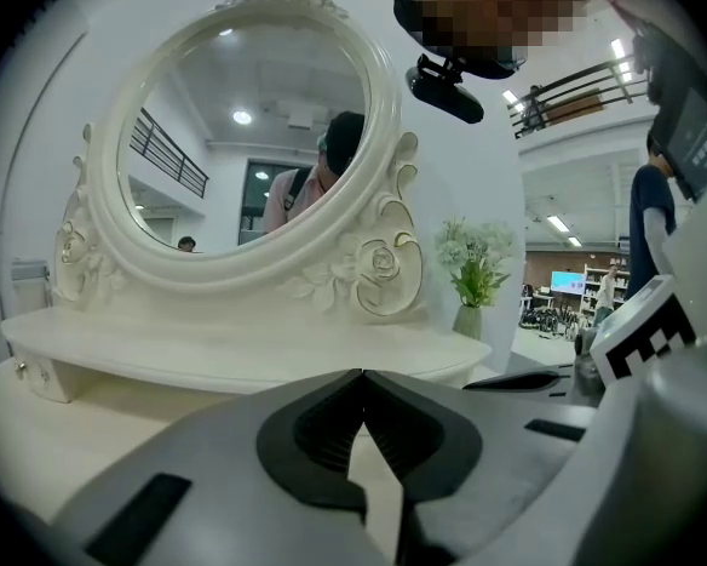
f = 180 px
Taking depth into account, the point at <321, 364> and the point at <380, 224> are eight inches apart.
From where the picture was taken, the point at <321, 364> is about six inches away.
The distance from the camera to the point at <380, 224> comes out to ten inches.
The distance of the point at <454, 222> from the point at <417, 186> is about five inches.
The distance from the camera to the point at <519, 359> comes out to seventy-seven inches.
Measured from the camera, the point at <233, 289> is eight inches away.
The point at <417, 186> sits twelve inches from the camera.
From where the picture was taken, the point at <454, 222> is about ten inches away.
